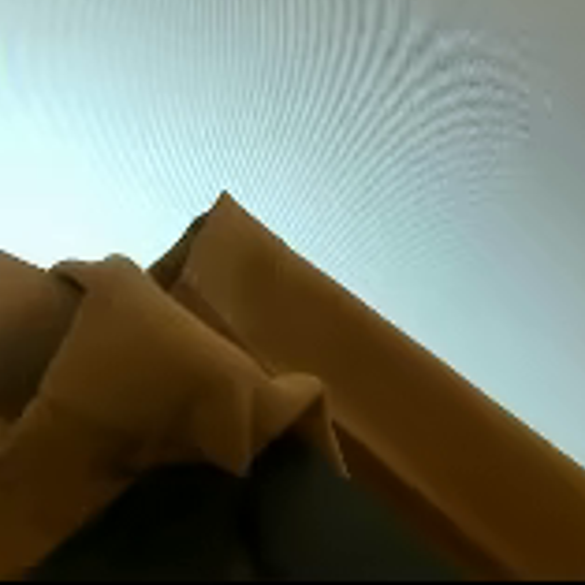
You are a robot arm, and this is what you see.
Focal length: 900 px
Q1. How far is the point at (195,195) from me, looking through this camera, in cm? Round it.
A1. roughly 30 centimeters

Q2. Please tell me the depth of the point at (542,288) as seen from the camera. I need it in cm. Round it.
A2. roughly 32 centimeters

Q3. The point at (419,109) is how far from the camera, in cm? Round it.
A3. roughly 32 centimeters

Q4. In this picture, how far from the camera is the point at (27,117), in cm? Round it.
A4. roughly 29 centimeters

